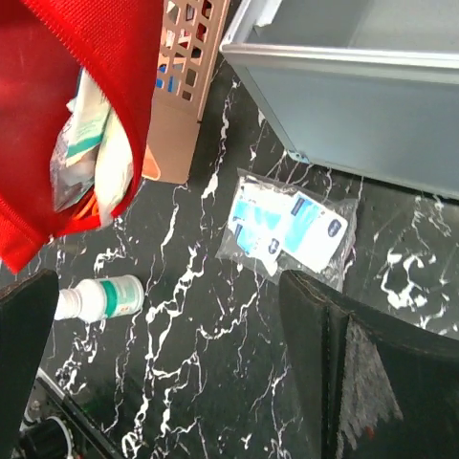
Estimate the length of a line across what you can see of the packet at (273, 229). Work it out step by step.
Actual size ≈ 10.7 cm
Opposite edges: (229, 218), (350, 250)
Apparent size = √((350 − 229)² + (250 − 218)²) = 125 px
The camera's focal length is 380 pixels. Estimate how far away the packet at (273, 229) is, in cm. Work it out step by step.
Depth = focal length × actual size ÷ apparent size = 380 × 10.7 ÷ 125 = 32.5 cm
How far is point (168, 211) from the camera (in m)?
0.41
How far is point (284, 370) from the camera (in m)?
0.33
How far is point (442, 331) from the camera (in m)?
0.26
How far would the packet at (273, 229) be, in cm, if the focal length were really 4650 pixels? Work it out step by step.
Depth = focal length × actual size ÷ apparent size = 4650 × 10.7 ÷ 125 = 398.0 cm
